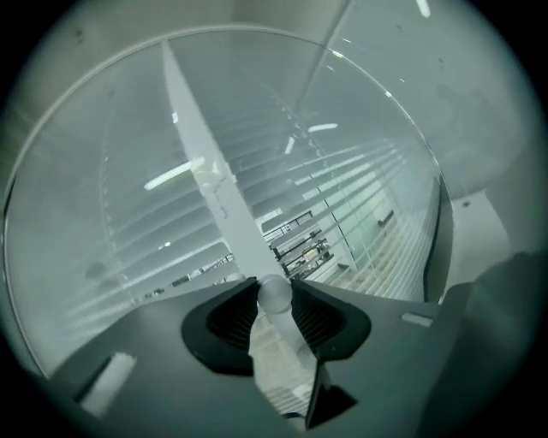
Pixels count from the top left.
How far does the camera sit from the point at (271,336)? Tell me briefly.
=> 110 millimeters from the camera.
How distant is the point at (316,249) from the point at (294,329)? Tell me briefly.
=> Approximately 98 millimeters.
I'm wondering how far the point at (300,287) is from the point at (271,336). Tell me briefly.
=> About 77 millimeters apart.
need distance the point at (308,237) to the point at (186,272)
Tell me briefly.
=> Around 142 millimeters, point to point.
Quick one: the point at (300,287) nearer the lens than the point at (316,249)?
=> Yes.
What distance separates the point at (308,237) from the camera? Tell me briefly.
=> Roughly 157 millimeters from the viewpoint.
